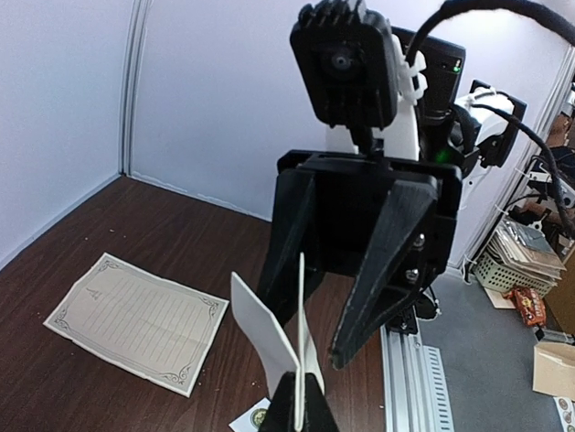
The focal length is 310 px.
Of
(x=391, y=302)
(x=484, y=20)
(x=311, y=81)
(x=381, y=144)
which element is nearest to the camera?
(x=311, y=81)

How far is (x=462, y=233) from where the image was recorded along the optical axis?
0.743m

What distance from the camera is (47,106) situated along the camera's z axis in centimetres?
45.1

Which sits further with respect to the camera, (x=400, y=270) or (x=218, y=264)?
(x=218, y=264)

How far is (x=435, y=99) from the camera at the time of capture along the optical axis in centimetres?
17.8

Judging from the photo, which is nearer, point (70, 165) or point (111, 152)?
point (70, 165)

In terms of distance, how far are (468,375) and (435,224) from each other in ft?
1.678

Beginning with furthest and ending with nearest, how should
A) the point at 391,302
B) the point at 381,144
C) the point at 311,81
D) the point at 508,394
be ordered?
the point at 508,394 → the point at 381,144 → the point at 391,302 → the point at 311,81

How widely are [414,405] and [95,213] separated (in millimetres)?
732

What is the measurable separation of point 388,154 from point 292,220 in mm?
83

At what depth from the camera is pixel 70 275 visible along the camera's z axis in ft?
1.455

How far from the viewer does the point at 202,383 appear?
14.47 inches

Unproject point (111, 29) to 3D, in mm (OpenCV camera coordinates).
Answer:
(-407, -430, 544)

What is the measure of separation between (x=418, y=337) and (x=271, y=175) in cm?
49.9

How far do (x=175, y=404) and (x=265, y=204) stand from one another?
1.790ft

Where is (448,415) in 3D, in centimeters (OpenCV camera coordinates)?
(26.3, 32.7, 38.4)

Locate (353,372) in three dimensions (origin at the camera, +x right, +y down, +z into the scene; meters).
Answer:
(0.104, 0.248, 0.441)

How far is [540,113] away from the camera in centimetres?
54.6

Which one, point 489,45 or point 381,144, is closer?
point 381,144

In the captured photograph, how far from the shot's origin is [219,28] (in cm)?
61.2

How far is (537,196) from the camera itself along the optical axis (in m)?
0.631

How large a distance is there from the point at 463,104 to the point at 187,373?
493mm

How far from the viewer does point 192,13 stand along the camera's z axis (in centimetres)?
60.1
